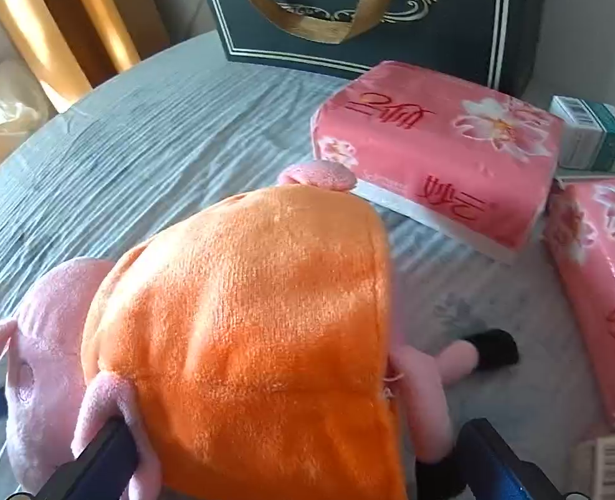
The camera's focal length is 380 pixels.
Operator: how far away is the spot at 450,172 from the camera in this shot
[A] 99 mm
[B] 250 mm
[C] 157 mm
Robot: C
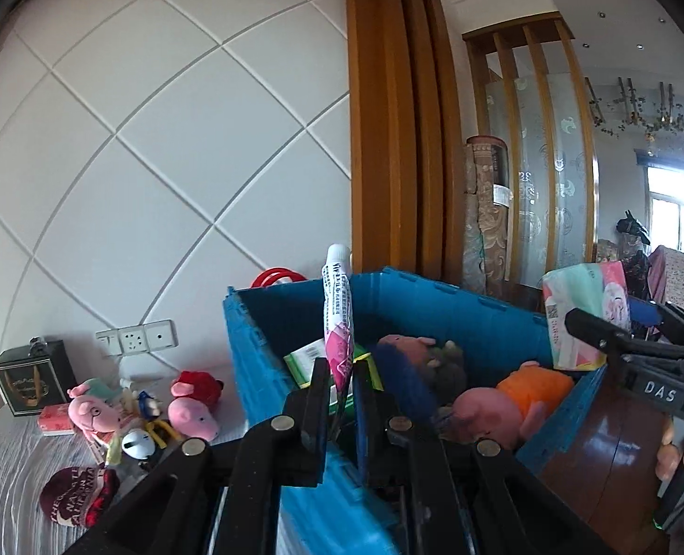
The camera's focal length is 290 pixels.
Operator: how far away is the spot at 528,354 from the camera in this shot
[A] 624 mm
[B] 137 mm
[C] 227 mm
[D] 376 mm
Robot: D
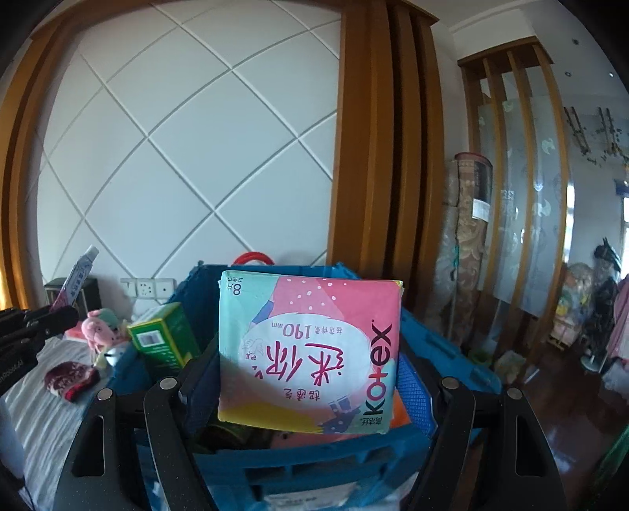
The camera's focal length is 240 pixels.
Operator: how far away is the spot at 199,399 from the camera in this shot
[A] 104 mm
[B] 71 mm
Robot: B
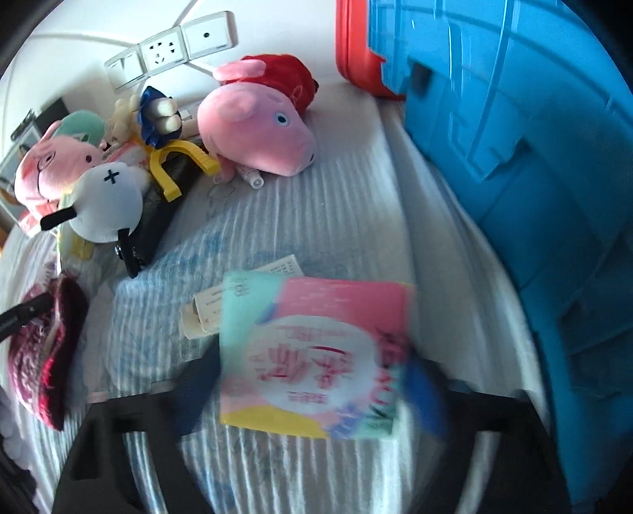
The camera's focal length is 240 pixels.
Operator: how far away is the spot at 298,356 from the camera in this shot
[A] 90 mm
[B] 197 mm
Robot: A
